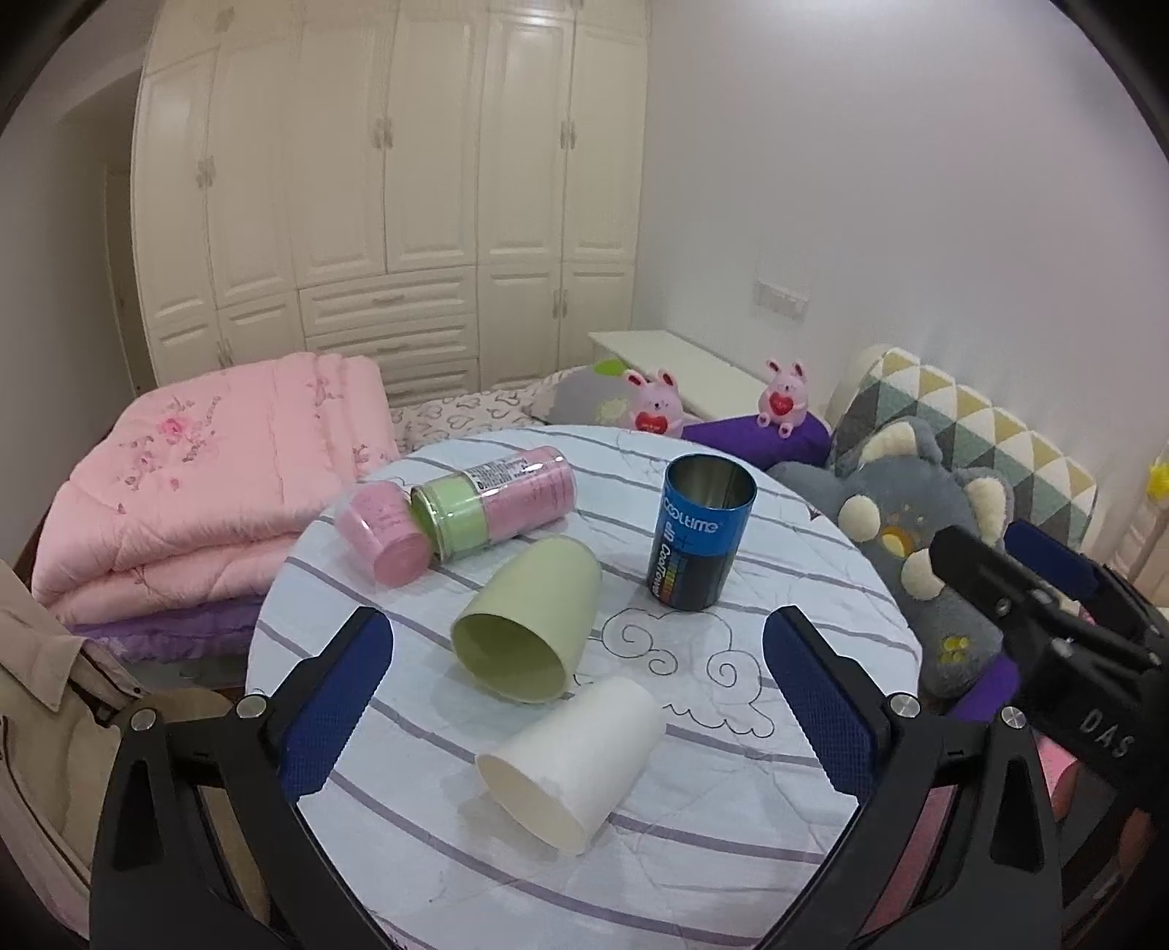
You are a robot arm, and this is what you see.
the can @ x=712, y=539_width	0.059 metres
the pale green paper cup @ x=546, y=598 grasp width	0.071 metres
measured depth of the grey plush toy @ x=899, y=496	0.701 metres
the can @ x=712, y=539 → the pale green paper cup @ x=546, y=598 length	0.117 metres
